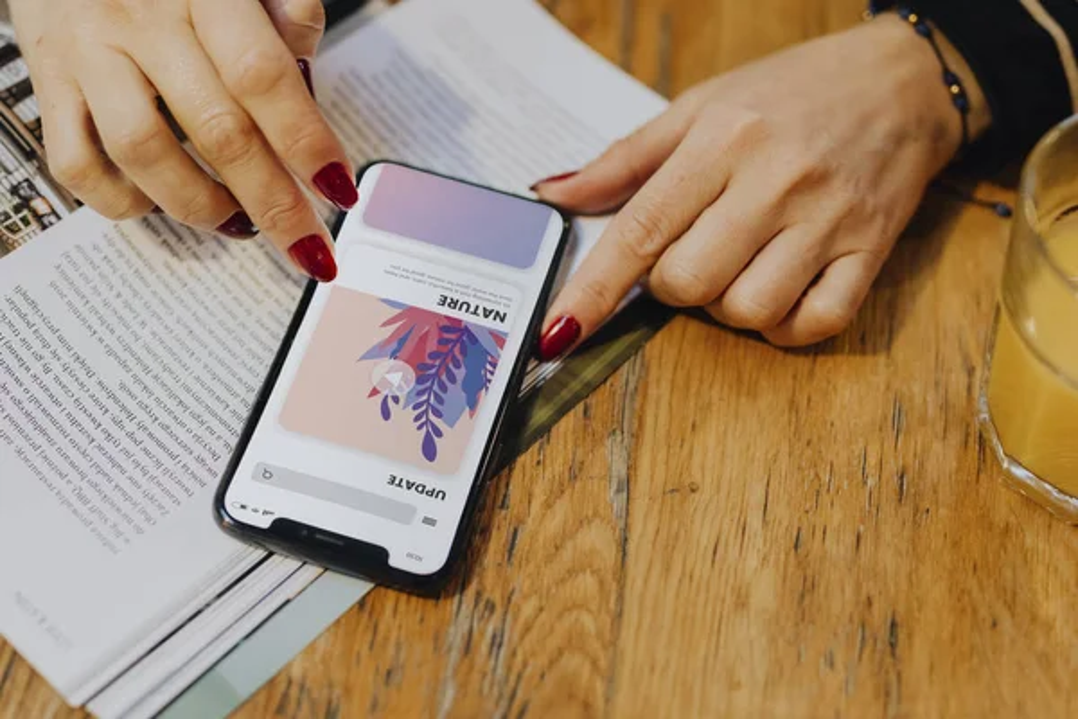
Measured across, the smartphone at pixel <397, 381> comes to 3 inches.
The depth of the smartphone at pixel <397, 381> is 18 inches.
